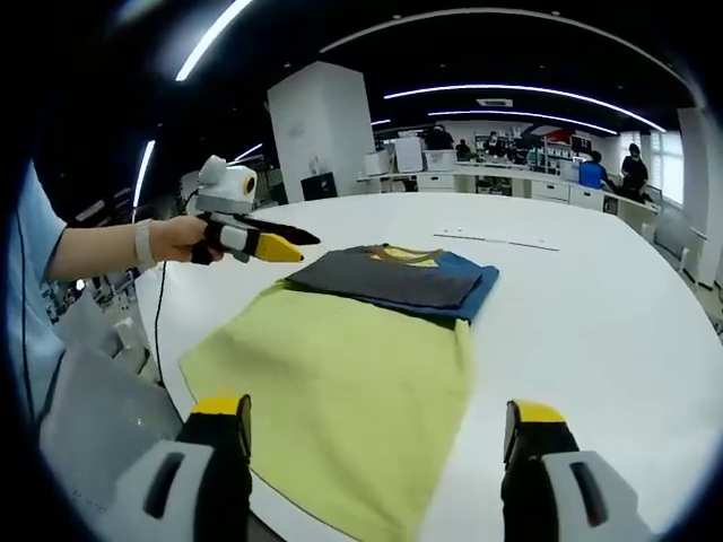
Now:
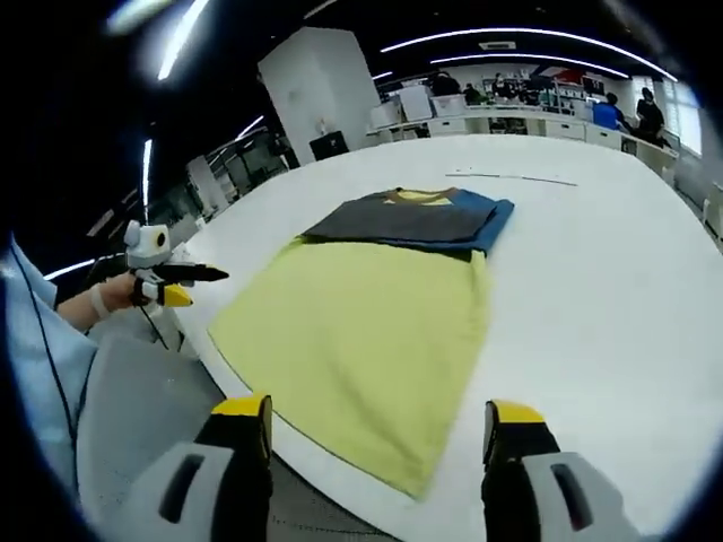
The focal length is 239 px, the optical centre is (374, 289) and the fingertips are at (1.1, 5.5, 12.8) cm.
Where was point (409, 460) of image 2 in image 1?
[389, 524]
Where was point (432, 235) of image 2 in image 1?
[416, 299]
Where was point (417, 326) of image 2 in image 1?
[398, 393]
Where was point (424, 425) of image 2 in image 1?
[404, 491]
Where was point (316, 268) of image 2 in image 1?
[297, 317]
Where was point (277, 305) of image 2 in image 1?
[254, 351]
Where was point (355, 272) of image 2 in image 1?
[336, 329]
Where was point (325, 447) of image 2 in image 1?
[300, 505]
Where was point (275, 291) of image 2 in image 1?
[252, 336]
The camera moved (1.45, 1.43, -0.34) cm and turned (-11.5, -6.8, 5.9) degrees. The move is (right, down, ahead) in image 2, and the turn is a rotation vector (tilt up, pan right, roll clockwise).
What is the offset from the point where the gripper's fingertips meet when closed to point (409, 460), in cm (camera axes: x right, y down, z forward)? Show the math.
Same point in image 1: (389, 524)
Lens distortion: too large to triangulate
Estimated depth ≈ 13.0 cm
Right of the camera ≈ 2.4 cm
Down from the camera ≈ 11.5 cm
From the fingertips = (right, down, depth) - fingertips = (2.4, 11.5, 13.0) - (1.1, 5.5, 12.8) = (1.3, 6.0, 0.2) cm
If I closed now, would that point be between the fingertips? no
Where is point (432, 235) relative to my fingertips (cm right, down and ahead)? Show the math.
Same point in image 1: (416, 299)
Lens distortion: small
Corrected for the turn = (416, 299) rotated by (11.5, 6.8, -5.9) degrees = (445, 244)
Parallax in x = 445 - 432 = 13 px
Pixels from centre = 445 - 374 = 71 px
Depth = (focal length * move right - pixels from centre * move ahead) / parallax = (239 * 1.45 - 71 * (-0.34)) / 13 = (346.55 - (-24.14)) / 13 = 370.69 / 13 = 28.5 cm
Right of the camera ≈ 7.1 cm
Down from the camera ≈ -6.7 cm
From the fingertips = (right, down, depth) - fingertips = (7.1, -6.7, 28.5) - (1.1, 5.5, 12.8) = (6.0, -12.2, 15.7) cm
If I closed now, would that point be between the fingertips? no
